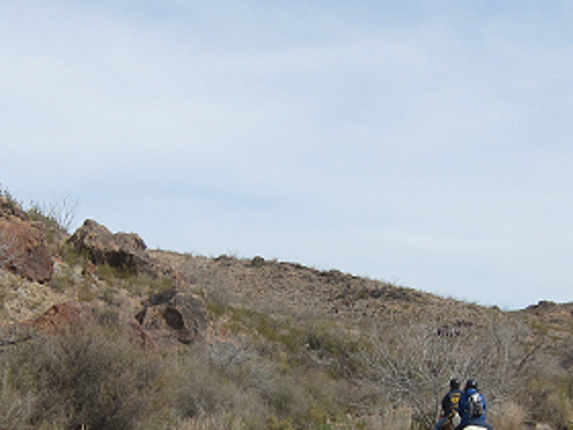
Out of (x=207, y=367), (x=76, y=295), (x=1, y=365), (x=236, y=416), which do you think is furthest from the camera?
(x=76, y=295)

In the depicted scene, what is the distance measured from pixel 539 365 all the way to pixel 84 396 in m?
19.8

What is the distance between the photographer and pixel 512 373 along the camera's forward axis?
23725mm

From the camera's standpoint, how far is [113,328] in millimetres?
14699

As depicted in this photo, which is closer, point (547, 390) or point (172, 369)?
point (172, 369)

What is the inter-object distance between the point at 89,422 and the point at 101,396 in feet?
1.47

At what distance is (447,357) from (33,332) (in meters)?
10.8

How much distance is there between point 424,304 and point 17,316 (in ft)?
104

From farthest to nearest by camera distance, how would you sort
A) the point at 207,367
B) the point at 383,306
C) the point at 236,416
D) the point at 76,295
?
the point at 383,306, the point at 76,295, the point at 207,367, the point at 236,416

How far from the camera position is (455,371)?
2041 centimetres

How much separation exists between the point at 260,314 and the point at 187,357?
48.9ft

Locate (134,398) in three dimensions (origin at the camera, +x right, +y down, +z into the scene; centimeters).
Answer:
(-244, 293, 1276)

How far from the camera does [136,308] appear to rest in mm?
24131

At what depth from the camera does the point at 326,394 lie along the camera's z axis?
24182 millimetres

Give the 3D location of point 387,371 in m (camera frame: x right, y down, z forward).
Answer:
(2.56, 4.00, 20.87)

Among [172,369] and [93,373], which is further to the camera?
[172,369]

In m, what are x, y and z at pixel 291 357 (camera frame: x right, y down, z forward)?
(0.15, 5.10, 29.02)

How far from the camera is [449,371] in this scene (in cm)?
2032

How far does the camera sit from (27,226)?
2502 cm

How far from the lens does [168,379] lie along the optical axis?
15576mm

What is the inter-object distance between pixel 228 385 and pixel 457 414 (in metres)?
6.58

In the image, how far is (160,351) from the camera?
16544 millimetres

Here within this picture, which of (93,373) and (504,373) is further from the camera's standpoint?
(504,373)
